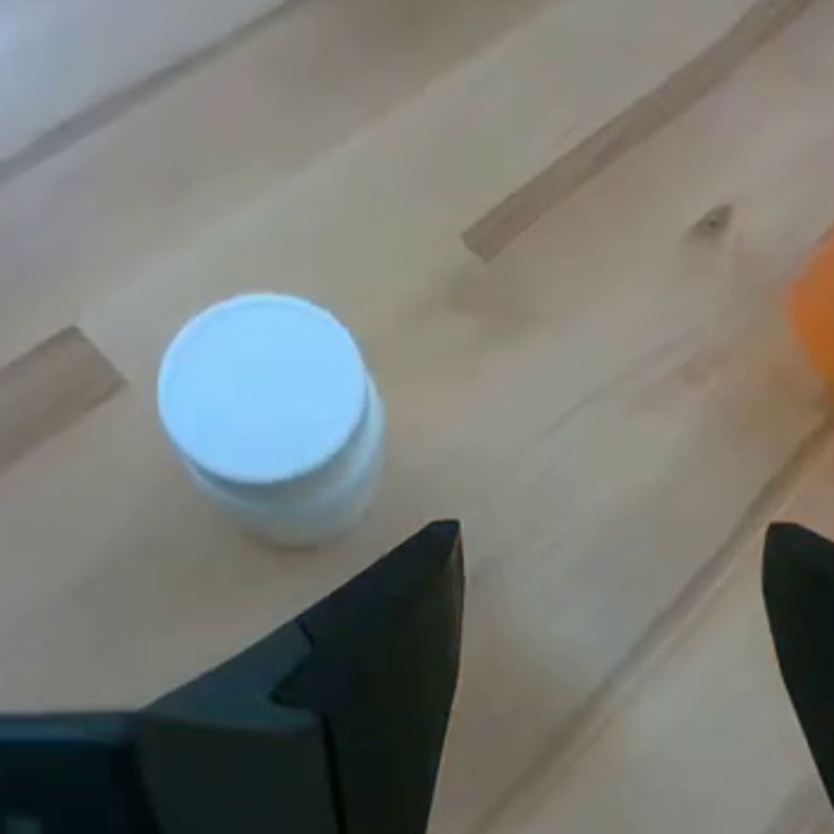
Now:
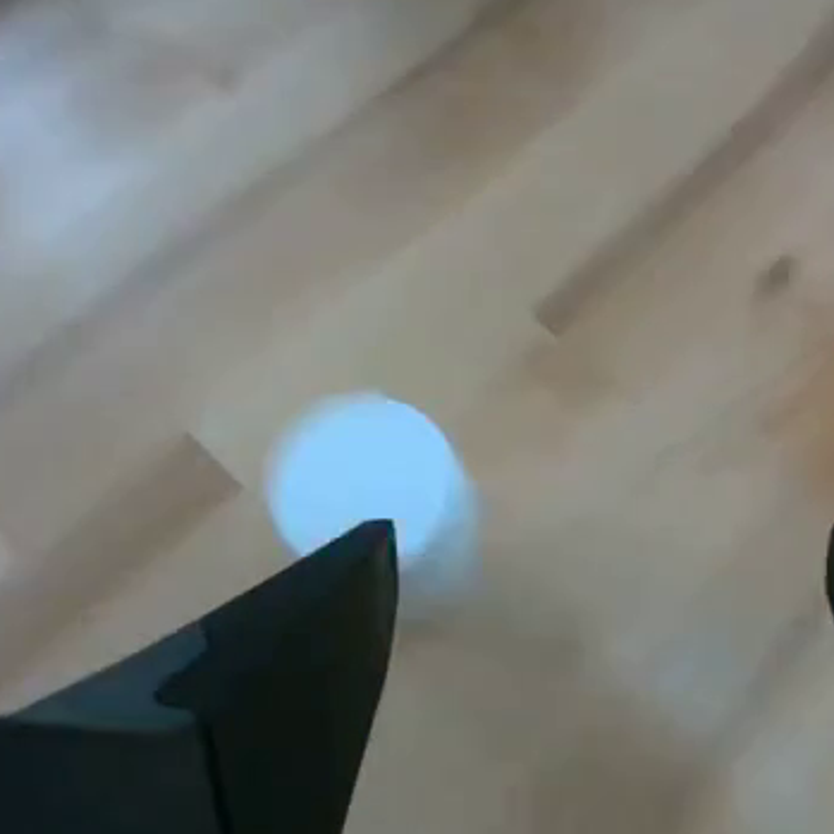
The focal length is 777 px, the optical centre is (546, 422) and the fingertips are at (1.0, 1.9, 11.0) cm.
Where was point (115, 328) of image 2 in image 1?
out of view
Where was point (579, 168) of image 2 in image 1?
[522, 91]
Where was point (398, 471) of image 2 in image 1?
[303, 380]
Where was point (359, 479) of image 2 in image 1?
[260, 384]
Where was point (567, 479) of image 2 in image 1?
[483, 410]
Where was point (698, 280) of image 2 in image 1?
[633, 220]
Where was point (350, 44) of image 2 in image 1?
out of view
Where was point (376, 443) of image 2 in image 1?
[281, 347]
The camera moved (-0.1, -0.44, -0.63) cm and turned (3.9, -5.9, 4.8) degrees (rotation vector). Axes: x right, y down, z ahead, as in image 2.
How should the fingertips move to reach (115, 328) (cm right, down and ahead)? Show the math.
In image 1: out of view, so can't triangulate
Estimated depth ≈ 23.8 cm
Right of the camera = (x - centre x) * depth / focal length = (115 - 546) * 23.8 / 777 = -13.2 cm
Down from the camera = (y - centre y) * depth / focal length = (328 - 422) * 23.8 / 777 = -2.9 cm
From the fingertips = (right, down, depth) - fingertips = (-13.2, -2.9, 23.8) - (1.0, 1.9, 11.0) = (-14.2, -4.8, 12.8) cm
Is that point where the fingertips would close? no
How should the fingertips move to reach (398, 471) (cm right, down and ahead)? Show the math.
In image 1: (303, 380)
Lens distortion: small
Corrected for the turn = (303, 380) rotated by (-3.9, 5.9, -4.8) degrees = (388, 450)
Parallax in y = 450 - 471 = -21 px
Pixels from centre = 450 - 422 = 28 px
Depth = (focal length * move down - pixels from centre * move ahead) / parallax = (777 * (-0.44) - 28 * (-0.63)) / (-21) = (-341.88 - (-17.64)) / (-21) = -324.24 / (-21) = 15.4 cm
Right of the camera = (x - centre x) * depth / focal length = (398 - 546) * 15.4 / 777 = -2.9 cm
Down from the camera = (y - centre y) * depth / focal length = (471 - 422) * 15.4 / 777 = 1.0 cm
From the fingertips = (right, down, depth) - fingertips = (-2.9, 1.0, 15.4) - (1.0, 1.9, 11.0) = (-3.9, -0.9, 4.4) cm
Is that point where the fingertips would close? no
